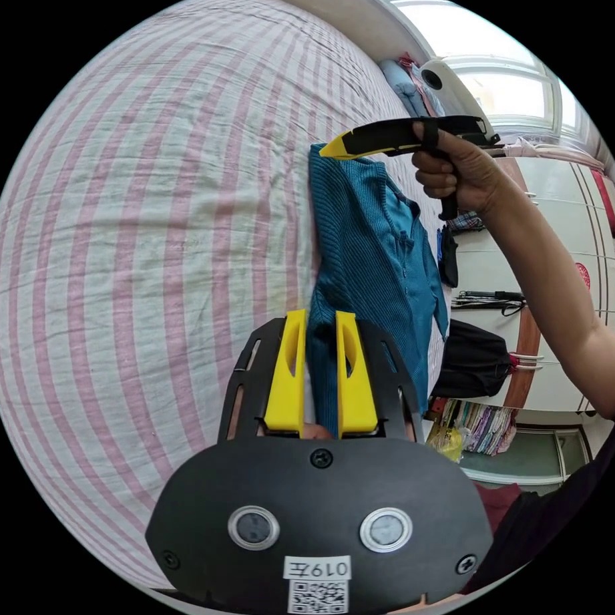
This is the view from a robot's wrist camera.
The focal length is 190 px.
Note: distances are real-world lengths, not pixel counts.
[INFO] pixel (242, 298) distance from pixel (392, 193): 39 cm
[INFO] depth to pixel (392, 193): 34 cm
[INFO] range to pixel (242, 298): 15 cm
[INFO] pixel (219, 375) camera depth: 14 cm
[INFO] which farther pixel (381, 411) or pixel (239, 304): pixel (239, 304)
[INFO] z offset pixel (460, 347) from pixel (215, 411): 116 cm
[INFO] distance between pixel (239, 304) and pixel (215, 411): 9 cm
